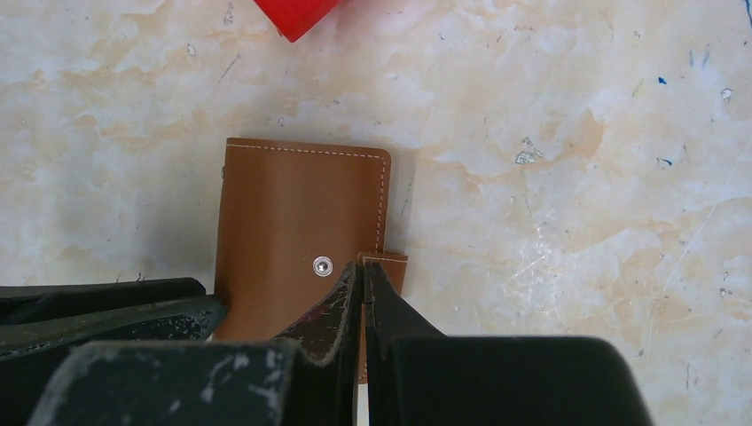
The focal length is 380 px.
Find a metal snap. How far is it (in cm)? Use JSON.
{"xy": [322, 264], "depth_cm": 16.9}
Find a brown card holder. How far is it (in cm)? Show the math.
Location: (304, 190)
Edge pixels: (218, 238), (383, 247)
Size in the image = √((383 - 218)² + (247 - 238)²) = 165 px
True size ≈ 7.7 cm
Depth = focal length · true size / size in the image = 380 · 7.7 / 165 = 17.7 cm
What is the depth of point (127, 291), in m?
0.159
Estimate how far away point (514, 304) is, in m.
0.175
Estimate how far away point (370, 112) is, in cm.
17.8
